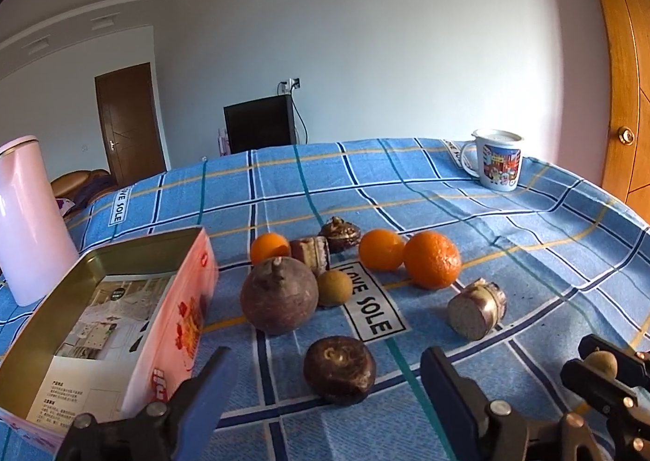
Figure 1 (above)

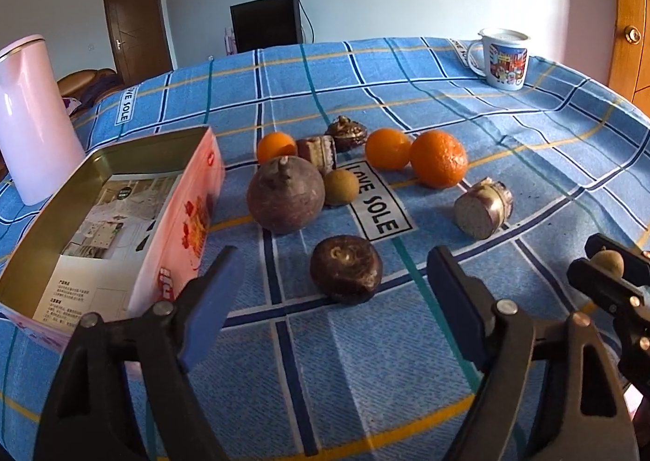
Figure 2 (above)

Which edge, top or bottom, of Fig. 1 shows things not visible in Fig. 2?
Top.

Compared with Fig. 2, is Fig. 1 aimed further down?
No.

